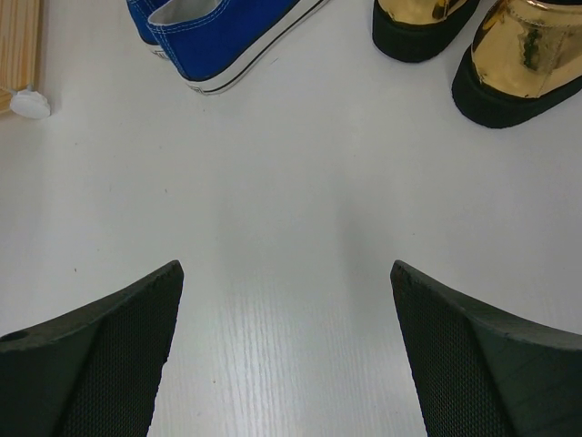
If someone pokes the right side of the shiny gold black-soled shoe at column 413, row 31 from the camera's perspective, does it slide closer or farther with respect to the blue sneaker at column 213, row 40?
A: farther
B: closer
B

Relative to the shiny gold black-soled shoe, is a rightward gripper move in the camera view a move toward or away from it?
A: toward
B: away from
A

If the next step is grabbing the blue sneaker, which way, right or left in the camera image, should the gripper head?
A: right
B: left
B

